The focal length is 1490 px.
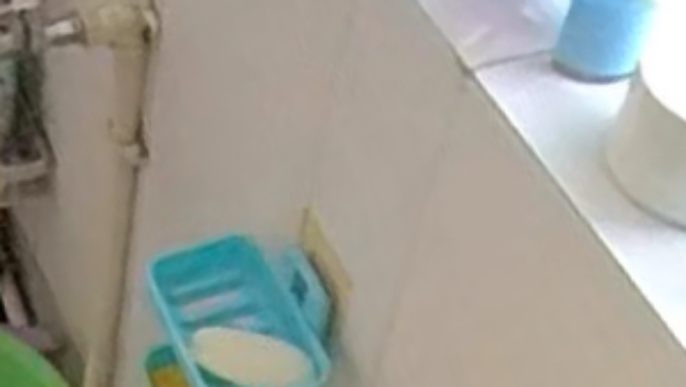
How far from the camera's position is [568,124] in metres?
0.729

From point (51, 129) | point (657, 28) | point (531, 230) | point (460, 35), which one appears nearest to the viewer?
point (657, 28)

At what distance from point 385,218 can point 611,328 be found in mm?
219

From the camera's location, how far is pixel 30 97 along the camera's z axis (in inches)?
54.80

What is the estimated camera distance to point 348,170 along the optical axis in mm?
1297

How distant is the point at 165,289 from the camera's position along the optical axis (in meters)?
0.960

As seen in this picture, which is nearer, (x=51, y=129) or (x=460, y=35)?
(x=460, y=35)

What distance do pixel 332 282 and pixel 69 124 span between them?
56.4 centimetres

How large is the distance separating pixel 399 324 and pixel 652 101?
2.276 feet

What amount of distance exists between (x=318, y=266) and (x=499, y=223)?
0.385 m

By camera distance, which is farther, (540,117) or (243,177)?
(243,177)

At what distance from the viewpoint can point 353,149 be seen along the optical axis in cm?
129.5

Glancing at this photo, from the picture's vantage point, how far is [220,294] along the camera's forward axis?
0.960 m

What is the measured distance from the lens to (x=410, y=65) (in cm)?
124.2

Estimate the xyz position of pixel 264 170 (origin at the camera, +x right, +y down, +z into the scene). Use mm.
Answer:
(-69, -20, 1312)

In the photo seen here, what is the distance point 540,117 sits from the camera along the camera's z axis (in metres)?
0.732

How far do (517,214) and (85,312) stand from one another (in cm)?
44.3

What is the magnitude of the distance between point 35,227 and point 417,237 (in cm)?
41.6

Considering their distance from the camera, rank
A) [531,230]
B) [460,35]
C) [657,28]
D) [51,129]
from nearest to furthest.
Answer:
[657,28] → [460,35] → [531,230] → [51,129]

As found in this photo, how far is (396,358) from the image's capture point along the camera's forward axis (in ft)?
4.406

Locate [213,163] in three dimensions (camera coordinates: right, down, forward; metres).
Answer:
(-0.115, -0.027, 1.330)

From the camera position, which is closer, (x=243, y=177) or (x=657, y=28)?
(x=657, y=28)

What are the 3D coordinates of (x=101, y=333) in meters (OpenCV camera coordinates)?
(-0.230, 0.133, 1.430)
